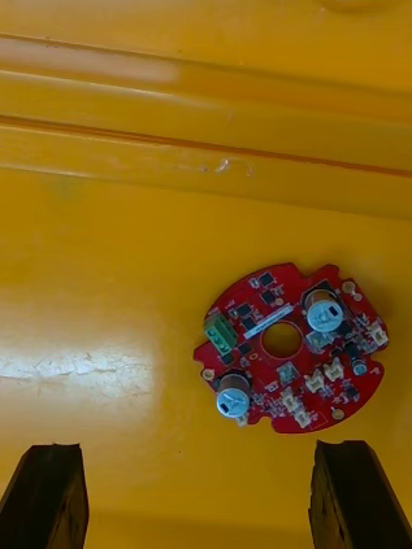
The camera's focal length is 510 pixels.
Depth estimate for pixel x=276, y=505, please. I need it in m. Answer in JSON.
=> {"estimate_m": 0.324}
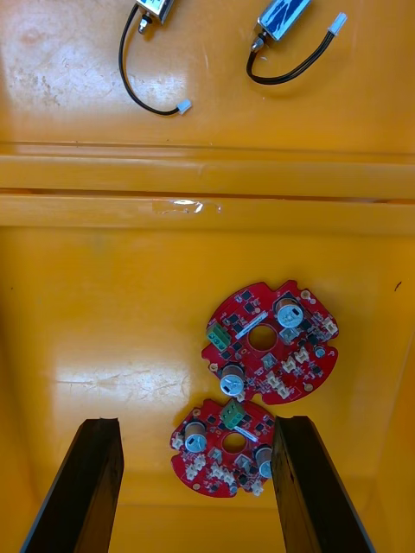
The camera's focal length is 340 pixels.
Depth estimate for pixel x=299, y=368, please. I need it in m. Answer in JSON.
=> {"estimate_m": 0.238}
